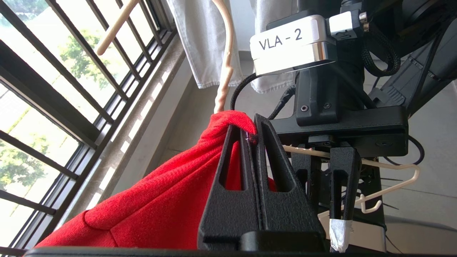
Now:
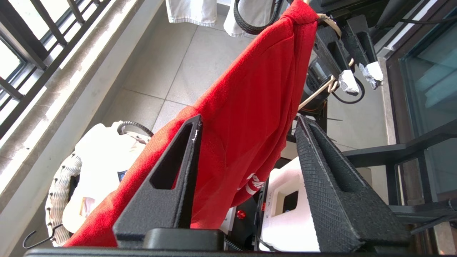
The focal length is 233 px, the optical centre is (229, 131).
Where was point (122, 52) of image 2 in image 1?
[163, 116]
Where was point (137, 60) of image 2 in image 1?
[179, 119]
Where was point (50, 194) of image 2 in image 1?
out of view
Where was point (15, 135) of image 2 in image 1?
[72, 212]
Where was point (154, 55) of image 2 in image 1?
[194, 112]
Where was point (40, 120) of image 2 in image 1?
[92, 195]
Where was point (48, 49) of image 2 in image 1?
[99, 129]
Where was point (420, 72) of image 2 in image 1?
out of view
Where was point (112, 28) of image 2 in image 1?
[153, 97]
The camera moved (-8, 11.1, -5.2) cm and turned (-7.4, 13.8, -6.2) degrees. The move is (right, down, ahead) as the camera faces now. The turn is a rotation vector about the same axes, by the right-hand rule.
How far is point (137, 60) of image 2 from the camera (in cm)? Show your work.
In image 1: (179, 119)
Lens distortion: small
Without the rotation = (179, 119) rotated by (7.4, -13.8, 6.2) degrees = (118, 77)
Disparity in x = 118 - 137 = -19 px
Pixels from centre = 118 - 229 = -111 px
Depth = (focal length * move right - pixels from centre * move ahead) / disparity = (233 * (-8) - (-111) * (-5.2)) / (-19) = (-1864 - 577.2) / (-19) = -2441.2 / (-19) = 128.5 cm
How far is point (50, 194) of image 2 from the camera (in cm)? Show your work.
In image 1: out of view, so can't triangulate
Depth: about 63.3 cm
